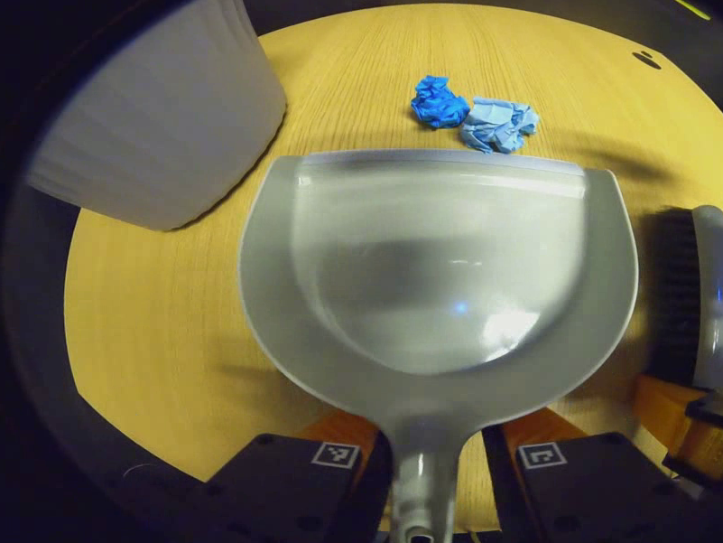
- Check which of point (228, 407) and the dustpan at (439, 269) is farther from the camera.
= point (228, 407)
- Estimate the real-world distance between the dustpan at (439, 269) and point (326, 314). Report lengths in millimeters. Number only.
= 64
- How far from the camera would you say point (495, 232) is? Report lengths in millimeters. Number only.
= 135
- Give me the direct distance from point (633, 172) to point (228, 407). Report lengths in millimeters. Number only.
= 370
- If I drew a straight line from point (495, 232) to point (465, 296), how long would it be? Report lengths in millimeters. Number only.
= 41
- Give me the depth of point (326, 314). Report lengths in millimeters. Number only.
= 148
